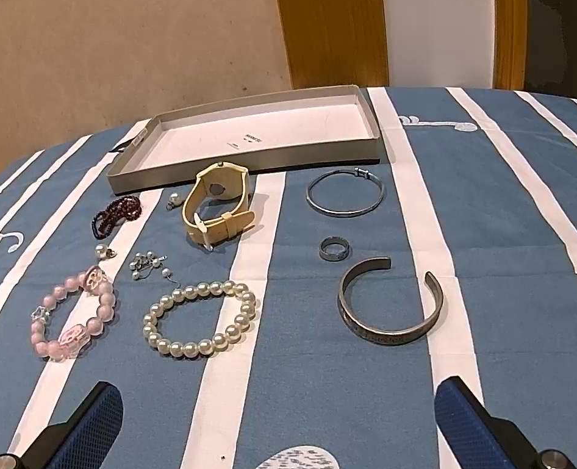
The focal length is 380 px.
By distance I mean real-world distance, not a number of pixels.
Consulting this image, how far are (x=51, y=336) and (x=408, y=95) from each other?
0.55 meters

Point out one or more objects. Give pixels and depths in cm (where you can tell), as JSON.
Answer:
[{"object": "thin bangle", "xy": [344, 194]}, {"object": "cream watch", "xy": [216, 209]}, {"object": "small dark ring", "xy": [333, 249]}, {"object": "open metal cuff", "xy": [390, 310], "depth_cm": 22.9}]

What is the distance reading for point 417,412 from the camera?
0.568 feet

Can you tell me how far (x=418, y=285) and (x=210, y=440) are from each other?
163 mm

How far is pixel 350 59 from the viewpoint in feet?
1.87

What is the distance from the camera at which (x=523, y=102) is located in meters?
0.49

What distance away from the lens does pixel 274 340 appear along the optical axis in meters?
0.22

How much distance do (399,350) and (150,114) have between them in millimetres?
643

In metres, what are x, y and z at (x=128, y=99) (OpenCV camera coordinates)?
(-0.302, -0.267, 0.645)

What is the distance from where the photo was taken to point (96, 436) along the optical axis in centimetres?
8.2

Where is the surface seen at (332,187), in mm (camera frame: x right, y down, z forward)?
(40, -44, 348)

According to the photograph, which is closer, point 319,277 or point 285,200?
point 319,277

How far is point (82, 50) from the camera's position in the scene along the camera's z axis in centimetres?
57.4

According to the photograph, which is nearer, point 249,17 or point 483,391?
point 483,391

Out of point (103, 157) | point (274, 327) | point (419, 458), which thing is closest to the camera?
point (419, 458)

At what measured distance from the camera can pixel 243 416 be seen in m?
0.18

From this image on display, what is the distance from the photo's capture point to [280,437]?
174 millimetres

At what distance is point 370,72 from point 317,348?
51.4 centimetres
